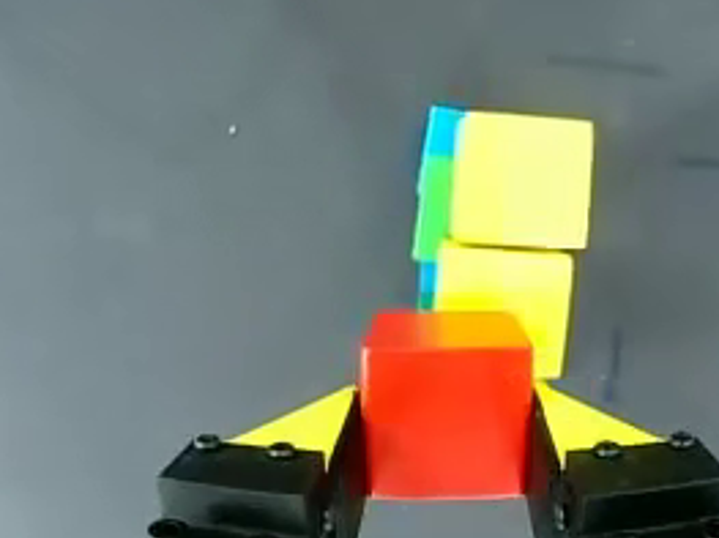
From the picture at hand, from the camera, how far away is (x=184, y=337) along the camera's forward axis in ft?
0.77

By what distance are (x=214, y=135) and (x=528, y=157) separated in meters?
0.14

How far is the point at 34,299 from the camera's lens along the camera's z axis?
24.1 cm

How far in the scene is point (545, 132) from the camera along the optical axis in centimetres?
12.3

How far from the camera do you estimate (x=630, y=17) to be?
7.73 inches

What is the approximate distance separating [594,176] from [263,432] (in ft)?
0.55

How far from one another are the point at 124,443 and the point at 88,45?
17.7 cm

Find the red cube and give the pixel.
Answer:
[444,402]

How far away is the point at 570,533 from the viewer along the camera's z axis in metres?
0.07

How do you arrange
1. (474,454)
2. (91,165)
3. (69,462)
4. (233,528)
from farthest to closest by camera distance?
(69,462) → (91,165) → (474,454) → (233,528)

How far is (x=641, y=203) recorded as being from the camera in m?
0.21

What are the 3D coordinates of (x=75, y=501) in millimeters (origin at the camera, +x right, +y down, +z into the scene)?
(-149, 121, 254)

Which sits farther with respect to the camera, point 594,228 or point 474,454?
point 594,228

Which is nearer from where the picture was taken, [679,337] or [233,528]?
[233,528]

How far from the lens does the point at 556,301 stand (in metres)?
0.13

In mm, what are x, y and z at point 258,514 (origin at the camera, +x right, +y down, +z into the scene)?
(-15, 34, 73)

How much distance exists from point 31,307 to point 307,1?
186 millimetres

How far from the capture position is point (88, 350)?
0.24m
